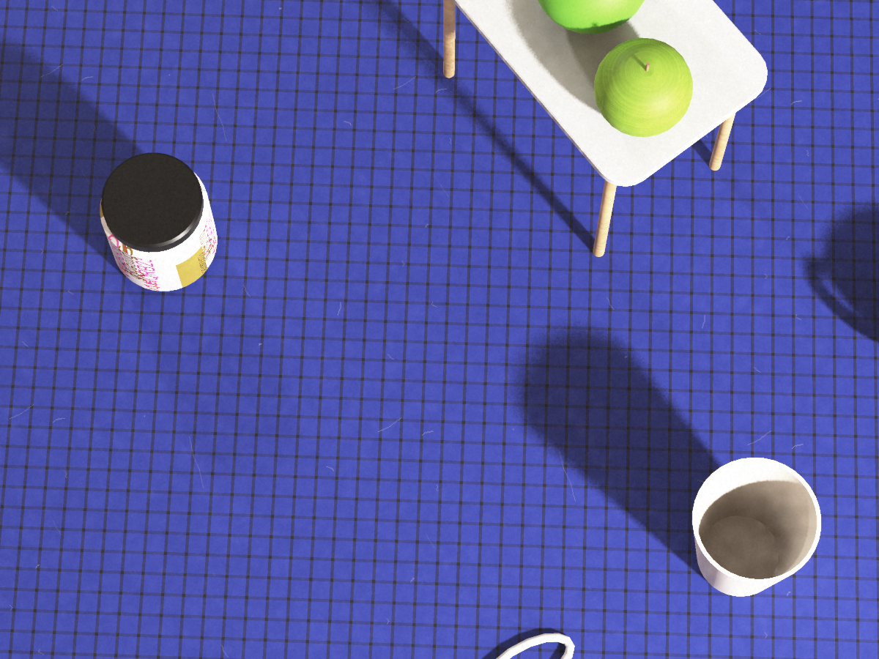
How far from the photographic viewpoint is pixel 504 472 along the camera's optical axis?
1981 mm

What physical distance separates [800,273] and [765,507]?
0.661ft

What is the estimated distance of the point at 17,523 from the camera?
196.9 centimetres

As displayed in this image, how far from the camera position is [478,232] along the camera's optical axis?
203.8cm

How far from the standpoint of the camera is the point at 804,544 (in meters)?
1.877

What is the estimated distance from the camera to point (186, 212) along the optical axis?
76.16 inches

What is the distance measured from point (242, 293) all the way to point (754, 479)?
0.424m

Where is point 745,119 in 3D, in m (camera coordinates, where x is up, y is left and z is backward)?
(0.166, -0.242, -2.065)

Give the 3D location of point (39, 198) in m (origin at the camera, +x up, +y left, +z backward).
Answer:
(0.103, 0.313, -2.046)

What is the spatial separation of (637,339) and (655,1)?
11.00 inches

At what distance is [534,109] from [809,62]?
223 mm

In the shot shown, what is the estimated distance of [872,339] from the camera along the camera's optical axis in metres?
2.012

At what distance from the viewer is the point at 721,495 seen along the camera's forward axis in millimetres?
1913

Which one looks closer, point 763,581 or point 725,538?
point 763,581

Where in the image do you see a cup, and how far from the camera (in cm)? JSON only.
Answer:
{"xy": [754, 525], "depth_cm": 196.4}

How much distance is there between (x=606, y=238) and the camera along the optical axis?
1.994 meters
